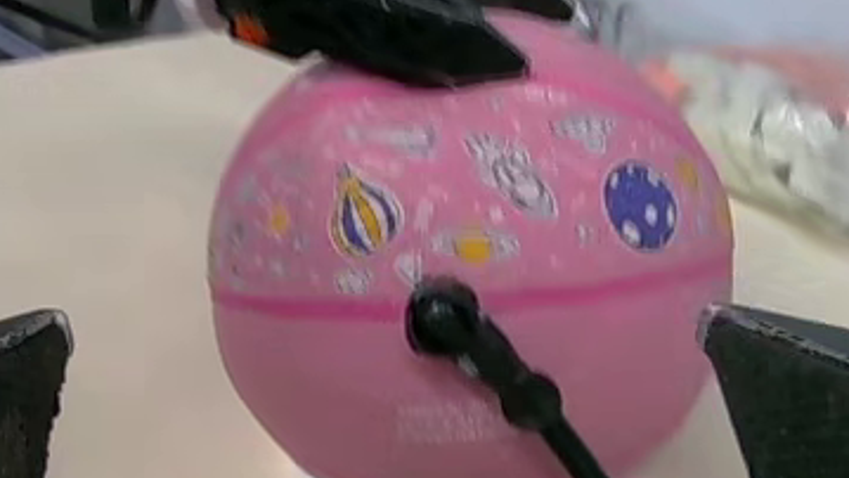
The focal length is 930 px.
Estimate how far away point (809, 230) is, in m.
0.540
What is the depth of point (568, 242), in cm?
25.4
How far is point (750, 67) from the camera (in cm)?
61.7
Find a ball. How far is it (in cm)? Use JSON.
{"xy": [556, 190], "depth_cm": 25.6}
